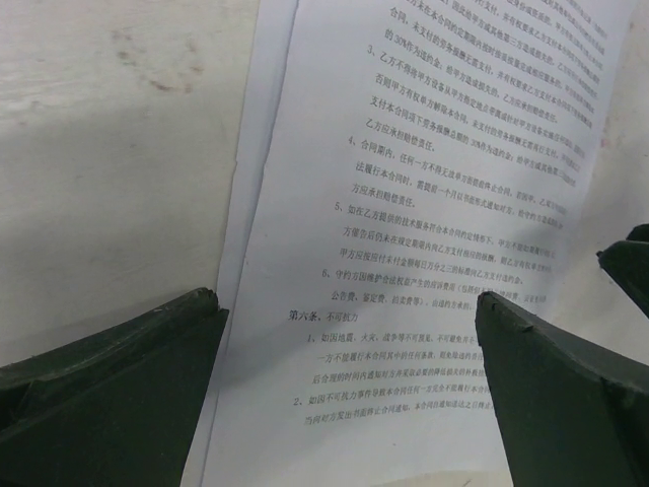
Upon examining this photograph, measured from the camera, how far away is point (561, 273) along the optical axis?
0.26m

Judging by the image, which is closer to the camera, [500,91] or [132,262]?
[132,262]

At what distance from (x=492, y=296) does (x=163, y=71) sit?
0.394ft

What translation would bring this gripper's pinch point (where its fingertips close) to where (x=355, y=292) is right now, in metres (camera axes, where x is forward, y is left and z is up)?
(0.034, -0.006, -0.002)

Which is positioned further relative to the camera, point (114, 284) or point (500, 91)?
point (500, 91)

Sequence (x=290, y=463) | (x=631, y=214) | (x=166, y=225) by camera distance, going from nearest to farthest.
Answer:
(x=166, y=225)
(x=290, y=463)
(x=631, y=214)

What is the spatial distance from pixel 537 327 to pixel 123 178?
4.80 inches

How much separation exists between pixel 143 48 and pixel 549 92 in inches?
7.78

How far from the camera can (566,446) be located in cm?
7.8

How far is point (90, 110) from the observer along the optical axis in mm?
128

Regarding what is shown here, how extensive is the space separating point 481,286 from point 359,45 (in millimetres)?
132

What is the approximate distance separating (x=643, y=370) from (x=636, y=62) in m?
0.27

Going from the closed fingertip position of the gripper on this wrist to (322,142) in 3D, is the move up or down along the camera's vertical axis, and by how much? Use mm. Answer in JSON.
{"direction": "up", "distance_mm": 56}

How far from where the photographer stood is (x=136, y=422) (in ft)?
0.33

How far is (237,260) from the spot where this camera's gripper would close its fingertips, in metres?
0.04

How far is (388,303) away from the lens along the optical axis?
193 mm

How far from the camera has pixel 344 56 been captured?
6.42 inches

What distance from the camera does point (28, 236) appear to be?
0.412 ft

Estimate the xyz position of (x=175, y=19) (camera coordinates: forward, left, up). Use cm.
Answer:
(13.4, 4.4, 6.7)

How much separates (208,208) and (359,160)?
0.06 metres

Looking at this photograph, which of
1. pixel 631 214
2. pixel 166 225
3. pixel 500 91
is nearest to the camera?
pixel 166 225

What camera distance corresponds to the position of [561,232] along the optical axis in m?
0.25

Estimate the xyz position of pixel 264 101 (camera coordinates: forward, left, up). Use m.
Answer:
(0.151, 0.020, 0.048)

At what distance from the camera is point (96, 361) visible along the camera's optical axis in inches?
3.45

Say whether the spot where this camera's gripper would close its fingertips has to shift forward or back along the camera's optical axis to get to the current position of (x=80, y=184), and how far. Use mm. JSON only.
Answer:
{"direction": "back", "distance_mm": 20}

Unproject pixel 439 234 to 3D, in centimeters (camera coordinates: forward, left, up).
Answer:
(20.2, -5.4, 0.4)

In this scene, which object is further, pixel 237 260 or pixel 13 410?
pixel 237 260
